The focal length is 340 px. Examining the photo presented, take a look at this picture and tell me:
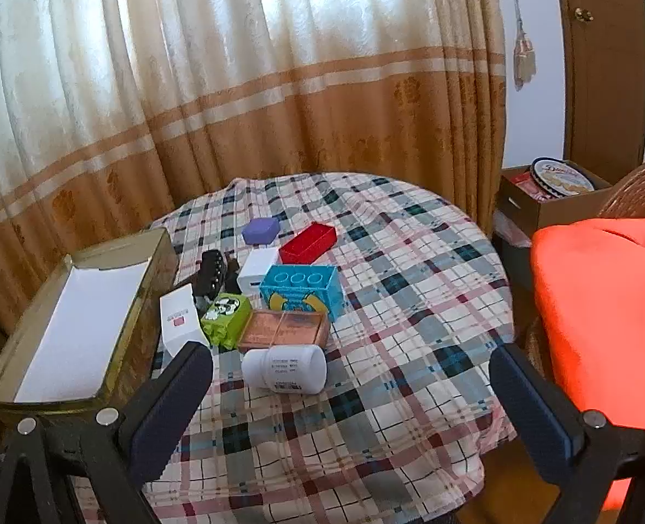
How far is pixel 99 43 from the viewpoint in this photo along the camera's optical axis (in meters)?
0.508

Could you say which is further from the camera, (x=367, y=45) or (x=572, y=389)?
(x=367, y=45)

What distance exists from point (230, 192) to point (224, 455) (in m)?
0.476

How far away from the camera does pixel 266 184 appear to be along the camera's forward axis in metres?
0.571

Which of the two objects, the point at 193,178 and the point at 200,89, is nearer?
the point at 200,89

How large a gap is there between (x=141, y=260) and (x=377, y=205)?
0.343 meters

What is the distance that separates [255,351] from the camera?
0.240 metres

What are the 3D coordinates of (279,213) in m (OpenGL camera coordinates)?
(-0.064, 0.070, -0.488)

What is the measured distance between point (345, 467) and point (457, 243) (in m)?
0.244

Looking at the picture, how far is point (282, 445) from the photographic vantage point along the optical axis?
0.195m

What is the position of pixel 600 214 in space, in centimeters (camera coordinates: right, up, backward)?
(47.6, 7.8, -42.8)

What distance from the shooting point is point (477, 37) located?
65.0cm

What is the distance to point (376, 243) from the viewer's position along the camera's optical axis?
37.0 cm

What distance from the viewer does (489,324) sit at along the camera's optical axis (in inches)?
9.20

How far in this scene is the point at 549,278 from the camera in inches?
15.91

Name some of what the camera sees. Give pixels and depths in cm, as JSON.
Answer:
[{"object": "red brick", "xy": [308, 243], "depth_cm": 37.2}, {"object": "plaid cloth", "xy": [401, 309], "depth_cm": 27.7}, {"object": "white bottle", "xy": [286, 368], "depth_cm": 21.8}]

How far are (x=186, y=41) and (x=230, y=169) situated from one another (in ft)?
1.031
